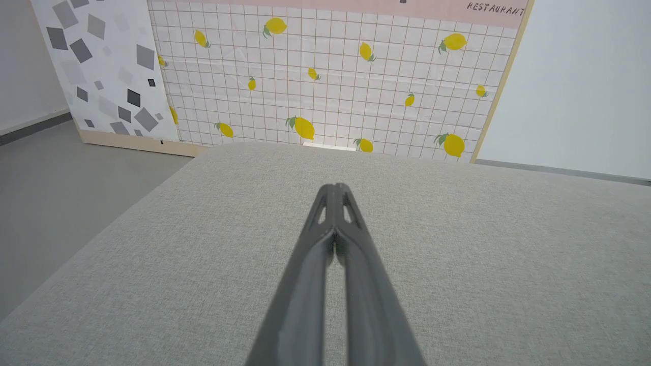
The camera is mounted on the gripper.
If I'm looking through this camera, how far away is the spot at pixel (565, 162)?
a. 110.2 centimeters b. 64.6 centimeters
a. 110.2 centimeters
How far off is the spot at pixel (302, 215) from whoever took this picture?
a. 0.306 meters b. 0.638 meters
a. 0.306 meters
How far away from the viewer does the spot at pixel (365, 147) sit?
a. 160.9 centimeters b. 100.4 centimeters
b. 100.4 centimeters
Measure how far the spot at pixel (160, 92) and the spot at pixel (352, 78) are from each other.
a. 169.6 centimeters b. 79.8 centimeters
b. 79.8 centimeters
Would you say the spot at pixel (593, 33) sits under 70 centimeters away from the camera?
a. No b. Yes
a. No
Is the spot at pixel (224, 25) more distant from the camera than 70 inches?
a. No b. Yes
a. No
